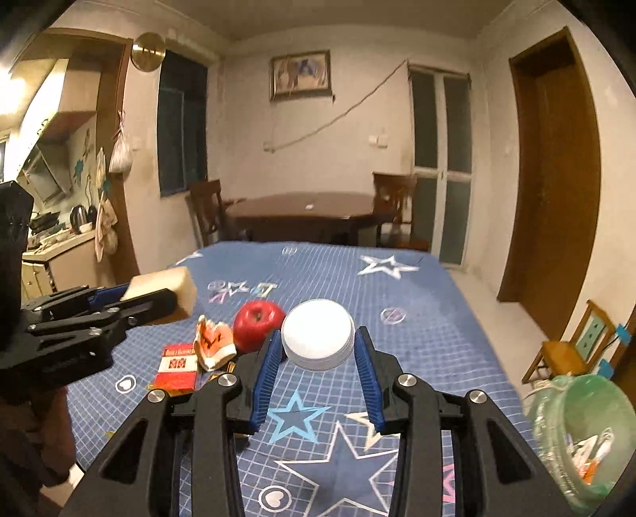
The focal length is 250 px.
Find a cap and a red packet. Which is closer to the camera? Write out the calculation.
Cap: pixel (318, 335), depth ≈ 12.0 cm
Red packet: pixel (177, 368), depth ≈ 23.5 cm
Depths: 12.0 < 23.5
Closer to the camera: cap
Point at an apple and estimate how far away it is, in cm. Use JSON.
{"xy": [258, 325], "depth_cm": 27.5}
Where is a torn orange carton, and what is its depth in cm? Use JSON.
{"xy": [213, 344], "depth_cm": 29.3}
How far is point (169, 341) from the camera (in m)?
0.314
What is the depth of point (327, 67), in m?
1.718
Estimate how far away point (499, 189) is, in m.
1.716
